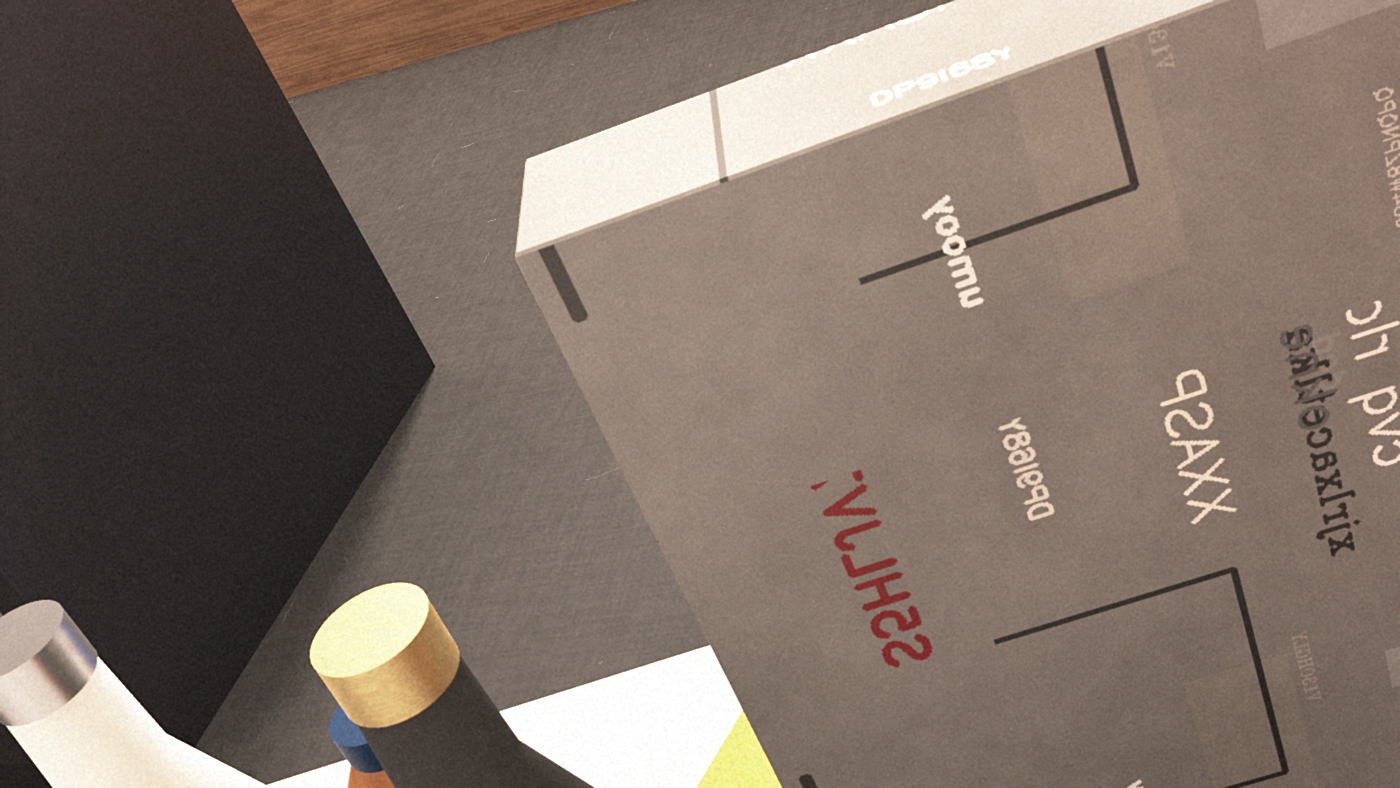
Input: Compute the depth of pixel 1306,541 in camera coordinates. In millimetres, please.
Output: about 421 millimetres
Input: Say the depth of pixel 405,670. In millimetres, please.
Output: about 375 millimetres
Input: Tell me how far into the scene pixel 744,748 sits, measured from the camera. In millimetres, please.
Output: about 597 millimetres
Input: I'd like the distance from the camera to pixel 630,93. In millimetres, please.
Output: about 1221 millimetres
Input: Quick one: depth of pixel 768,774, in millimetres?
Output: about 582 millimetres
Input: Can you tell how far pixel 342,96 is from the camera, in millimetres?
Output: about 1460 millimetres
